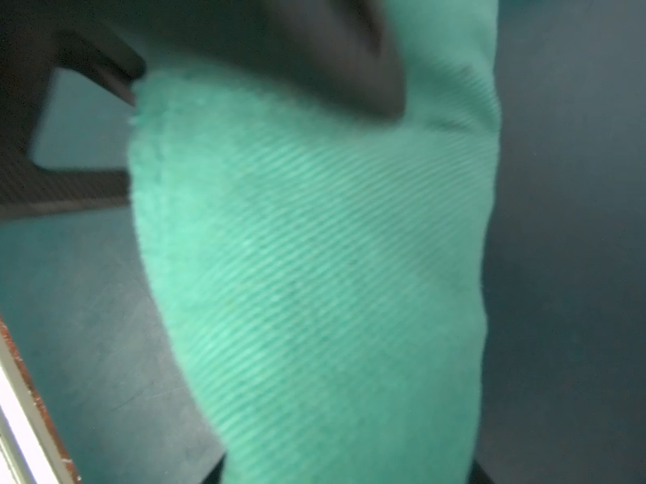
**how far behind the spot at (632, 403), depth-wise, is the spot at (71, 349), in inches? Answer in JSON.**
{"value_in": 1.6}

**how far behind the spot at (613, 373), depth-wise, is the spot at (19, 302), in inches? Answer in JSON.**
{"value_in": 1.8}

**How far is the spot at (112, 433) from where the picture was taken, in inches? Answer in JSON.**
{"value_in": 5.9}

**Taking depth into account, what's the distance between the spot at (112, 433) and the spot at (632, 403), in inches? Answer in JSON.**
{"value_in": 10.1}

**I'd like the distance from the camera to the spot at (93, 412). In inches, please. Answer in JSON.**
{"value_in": 6.0}

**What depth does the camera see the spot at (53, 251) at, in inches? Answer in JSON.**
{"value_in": 6.7}

